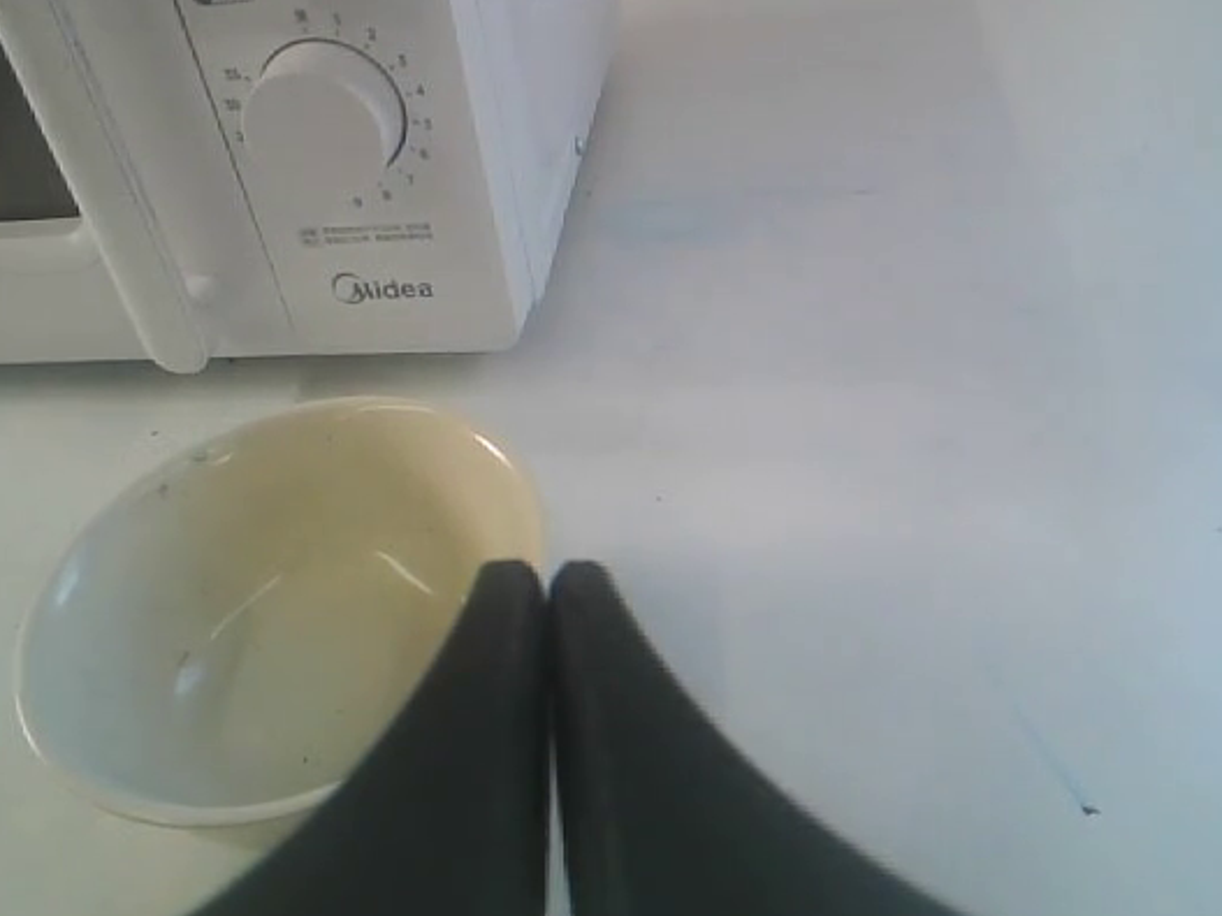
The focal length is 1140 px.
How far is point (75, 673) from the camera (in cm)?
28.1
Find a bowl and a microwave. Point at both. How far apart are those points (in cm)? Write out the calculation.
Bowl: at (239, 624), depth: about 33.3 cm
Microwave: at (179, 103), depth: about 35.6 cm
Offset in the image plane: about 15.8 cm
Depth offset = 35.6 - 33.3 = 2.3 cm
Distance = sqrt(offset in the image plane^2 + depth offset^2) = sqrt(15.8^2 + 2.3^2) = 16.0 cm
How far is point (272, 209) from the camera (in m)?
0.377
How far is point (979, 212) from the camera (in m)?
0.456
